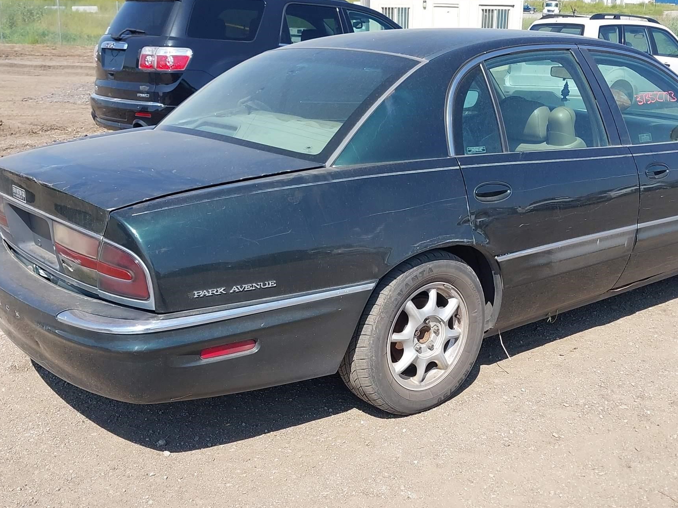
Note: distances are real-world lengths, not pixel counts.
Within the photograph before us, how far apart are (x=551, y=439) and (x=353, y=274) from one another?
3.84 feet

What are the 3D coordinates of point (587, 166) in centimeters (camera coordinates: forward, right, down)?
(413, 128, -45)

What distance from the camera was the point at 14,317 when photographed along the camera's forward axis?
3359mm

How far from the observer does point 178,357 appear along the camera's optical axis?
2965 millimetres

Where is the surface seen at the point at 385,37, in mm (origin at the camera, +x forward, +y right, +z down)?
(4287, 248, -1139)

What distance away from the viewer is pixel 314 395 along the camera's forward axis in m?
3.95

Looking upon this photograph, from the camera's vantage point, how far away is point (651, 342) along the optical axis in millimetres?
4588

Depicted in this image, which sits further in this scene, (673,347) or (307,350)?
(673,347)

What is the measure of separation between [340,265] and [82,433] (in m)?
1.39

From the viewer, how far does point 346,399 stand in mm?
3918

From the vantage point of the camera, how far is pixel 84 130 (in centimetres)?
1163

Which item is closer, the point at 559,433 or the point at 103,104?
the point at 559,433

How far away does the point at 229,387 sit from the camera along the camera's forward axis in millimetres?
3167

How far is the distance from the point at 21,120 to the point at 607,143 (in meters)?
10.3

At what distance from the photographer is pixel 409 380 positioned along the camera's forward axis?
3699mm

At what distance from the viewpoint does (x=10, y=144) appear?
10.4 meters

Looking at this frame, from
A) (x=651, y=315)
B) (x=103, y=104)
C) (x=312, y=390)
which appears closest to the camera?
(x=312, y=390)

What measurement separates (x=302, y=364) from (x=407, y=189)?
863mm

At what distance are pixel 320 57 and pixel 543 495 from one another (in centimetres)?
241

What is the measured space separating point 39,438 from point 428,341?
1.76m

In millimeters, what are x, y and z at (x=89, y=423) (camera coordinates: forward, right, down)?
(3654, -1117, 762)

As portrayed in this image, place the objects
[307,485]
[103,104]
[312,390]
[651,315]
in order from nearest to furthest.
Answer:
[307,485], [312,390], [651,315], [103,104]

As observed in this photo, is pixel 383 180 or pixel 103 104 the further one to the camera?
pixel 103 104
